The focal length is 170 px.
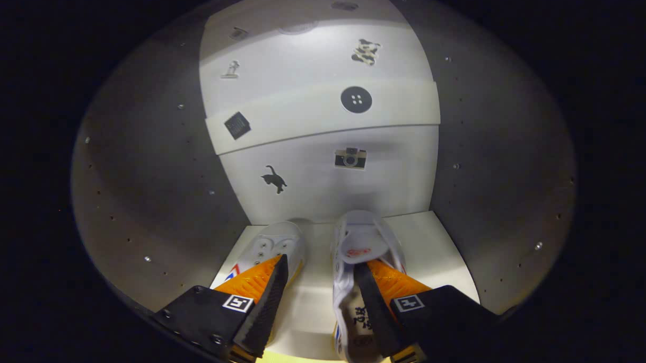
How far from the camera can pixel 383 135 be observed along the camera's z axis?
0.698 feet

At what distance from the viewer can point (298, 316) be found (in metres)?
0.126

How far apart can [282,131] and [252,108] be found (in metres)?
0.061

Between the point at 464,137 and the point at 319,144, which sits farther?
the point at 319,144

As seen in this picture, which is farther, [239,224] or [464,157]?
[239,224]

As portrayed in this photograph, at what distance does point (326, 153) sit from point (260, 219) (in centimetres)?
18.3

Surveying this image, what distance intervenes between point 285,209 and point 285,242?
0.086 meters

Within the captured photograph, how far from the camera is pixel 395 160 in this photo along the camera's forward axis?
0.226 metres

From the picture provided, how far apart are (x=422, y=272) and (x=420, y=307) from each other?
13.6 cm

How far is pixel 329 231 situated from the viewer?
0.257 m

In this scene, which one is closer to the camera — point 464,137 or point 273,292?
point 273,292

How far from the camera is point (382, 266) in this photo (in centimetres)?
11.3

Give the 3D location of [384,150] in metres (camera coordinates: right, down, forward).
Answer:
(0.083, -0.048, 0.222)

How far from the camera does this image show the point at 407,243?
0.668 ft

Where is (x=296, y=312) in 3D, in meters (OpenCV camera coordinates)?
(-0.029, 0.158, 0.130)

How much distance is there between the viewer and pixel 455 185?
0.586 feet

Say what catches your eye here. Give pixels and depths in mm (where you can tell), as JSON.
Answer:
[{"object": "shelf", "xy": [437, 246], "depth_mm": 181}, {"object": "shoe", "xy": [348, 289]}, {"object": "square coded marker", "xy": [238, 303], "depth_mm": 59}]

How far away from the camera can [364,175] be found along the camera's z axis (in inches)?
9.49
